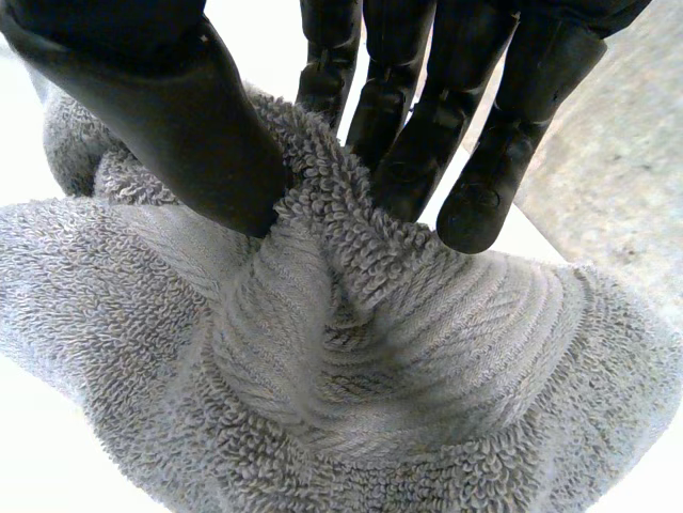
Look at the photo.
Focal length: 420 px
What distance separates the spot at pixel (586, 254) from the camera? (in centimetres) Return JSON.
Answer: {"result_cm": 63.5}
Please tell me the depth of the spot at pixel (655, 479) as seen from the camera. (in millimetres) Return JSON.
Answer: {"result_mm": 444}
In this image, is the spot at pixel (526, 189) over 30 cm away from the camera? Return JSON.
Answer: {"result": true}
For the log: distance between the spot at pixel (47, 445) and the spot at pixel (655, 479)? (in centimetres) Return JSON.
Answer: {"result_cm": 57.4}
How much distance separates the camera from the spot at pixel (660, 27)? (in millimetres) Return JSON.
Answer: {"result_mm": 532}
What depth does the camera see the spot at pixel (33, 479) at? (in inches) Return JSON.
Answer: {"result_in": 11.3}
